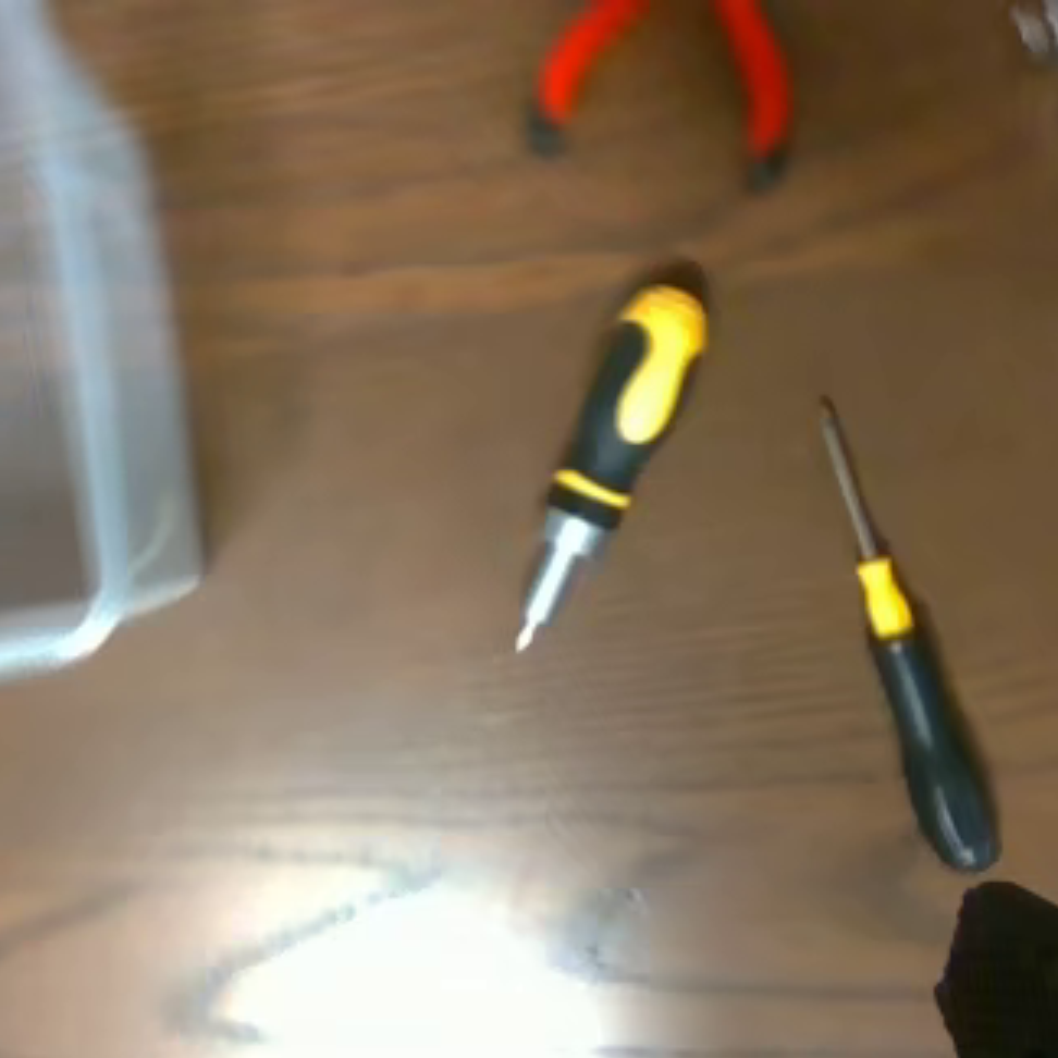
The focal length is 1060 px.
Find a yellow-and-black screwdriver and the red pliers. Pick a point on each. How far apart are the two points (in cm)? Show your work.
Yellow-and-black screwdriver: at (661, 328), depth ≈ 31.5 cm
Red pliers: at (566, 53), depth ≈ 33.1 cm
Gap across the image ≈ 9.4 cm
Depth gap = 33.1 - 31.5 = 1.6 cm
Straight-line distance = sqrt(gap across the image^2 + depth gap^2) = sqrt(9.4^2 + 1.6^2) = 9.5 cm
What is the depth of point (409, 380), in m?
0.35
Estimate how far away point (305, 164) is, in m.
0.36
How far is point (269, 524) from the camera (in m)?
0.36
